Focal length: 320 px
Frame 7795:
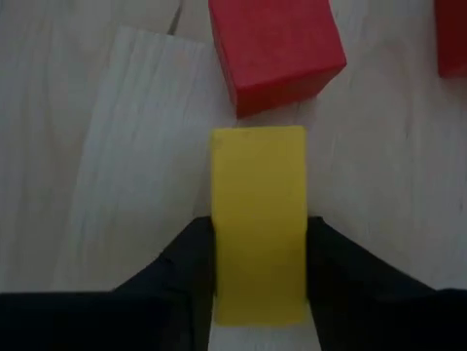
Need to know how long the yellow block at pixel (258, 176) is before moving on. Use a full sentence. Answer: The estimate for the length of the yellow block at pixel (258, 176) is 0.054 m.
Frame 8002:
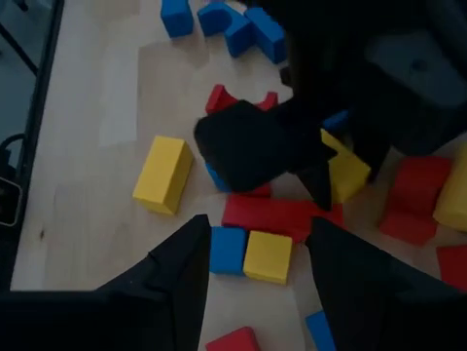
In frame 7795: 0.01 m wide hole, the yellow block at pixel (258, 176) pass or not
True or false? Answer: false
